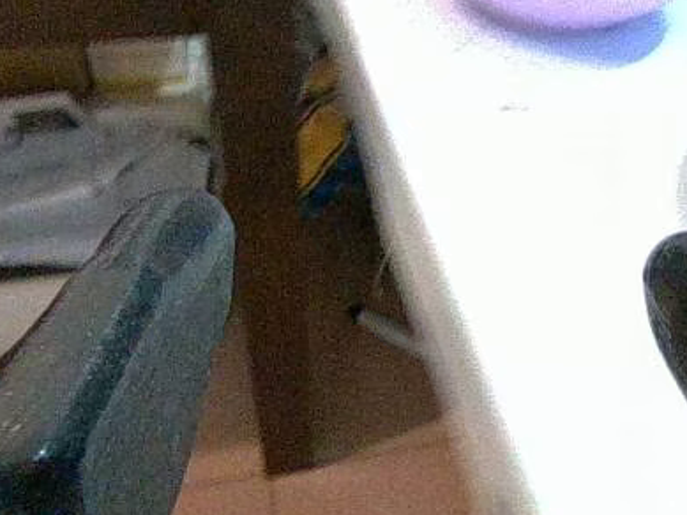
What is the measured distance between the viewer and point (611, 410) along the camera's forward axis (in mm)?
168

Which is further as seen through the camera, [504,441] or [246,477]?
[246,477]

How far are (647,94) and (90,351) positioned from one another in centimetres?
25.6

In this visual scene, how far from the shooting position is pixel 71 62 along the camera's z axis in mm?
980

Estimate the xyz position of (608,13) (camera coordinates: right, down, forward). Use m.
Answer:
(0.101, -0.093, 0.258)

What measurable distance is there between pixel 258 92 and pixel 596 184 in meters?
0.33

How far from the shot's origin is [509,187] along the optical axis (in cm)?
22.9

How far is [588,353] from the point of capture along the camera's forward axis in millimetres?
180

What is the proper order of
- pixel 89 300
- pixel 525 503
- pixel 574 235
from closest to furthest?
pixel 89 300, pixel 525 503, pixel 574 235

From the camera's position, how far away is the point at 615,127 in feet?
0.83

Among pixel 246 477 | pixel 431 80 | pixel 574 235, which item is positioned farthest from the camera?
pixel 246 477

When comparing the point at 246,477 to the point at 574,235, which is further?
the point at 246,477

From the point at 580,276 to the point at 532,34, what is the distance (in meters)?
0.15

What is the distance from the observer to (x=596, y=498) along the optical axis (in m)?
0.15

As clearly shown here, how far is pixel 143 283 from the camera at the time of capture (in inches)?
2.98

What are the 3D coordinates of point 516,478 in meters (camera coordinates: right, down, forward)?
(0.040, 0.051, 0.167)

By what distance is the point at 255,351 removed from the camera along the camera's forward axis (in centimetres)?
75.7

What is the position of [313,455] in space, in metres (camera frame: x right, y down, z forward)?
(-0.035, 0.253, 0.951)

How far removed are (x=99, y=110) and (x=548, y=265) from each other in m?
0.92

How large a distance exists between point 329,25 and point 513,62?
11.3 cm

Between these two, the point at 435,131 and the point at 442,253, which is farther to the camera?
the point at 435,131

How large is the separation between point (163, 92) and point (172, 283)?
1018 millimetres

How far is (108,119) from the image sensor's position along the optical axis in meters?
1.00
